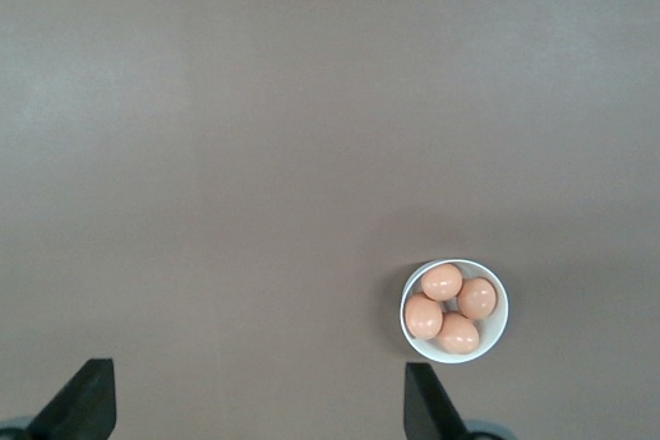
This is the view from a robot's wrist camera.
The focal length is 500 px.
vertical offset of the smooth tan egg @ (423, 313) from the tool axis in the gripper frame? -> down by 4.4 in
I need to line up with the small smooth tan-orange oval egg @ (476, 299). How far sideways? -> right by 8.3 in
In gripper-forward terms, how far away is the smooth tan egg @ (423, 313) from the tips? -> 14.2 in
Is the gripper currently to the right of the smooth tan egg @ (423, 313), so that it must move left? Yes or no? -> no
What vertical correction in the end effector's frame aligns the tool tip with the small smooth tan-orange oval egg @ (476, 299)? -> down by 3.9 in
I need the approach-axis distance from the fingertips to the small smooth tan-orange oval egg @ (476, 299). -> 14.4 in
